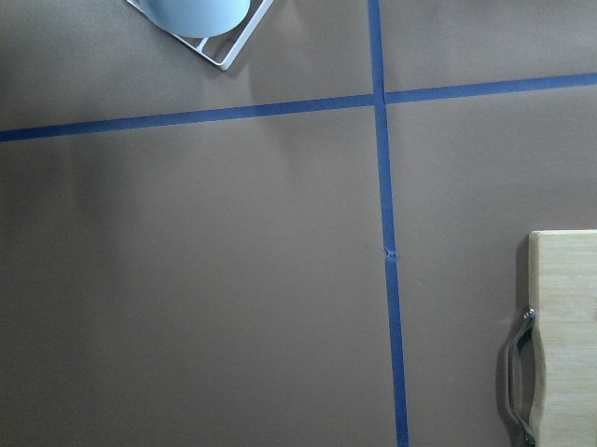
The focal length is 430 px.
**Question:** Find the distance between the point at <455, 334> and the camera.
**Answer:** 37.6 cm or so.

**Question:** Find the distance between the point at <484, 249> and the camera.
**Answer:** 37.3 cm or so.

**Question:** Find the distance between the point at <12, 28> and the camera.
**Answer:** 41.5 cm or so.

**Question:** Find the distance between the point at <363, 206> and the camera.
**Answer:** 38.3 cm or so.

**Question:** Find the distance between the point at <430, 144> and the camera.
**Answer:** 37.7 cm or so.

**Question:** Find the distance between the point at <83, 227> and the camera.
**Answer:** 41.1 cm or so.

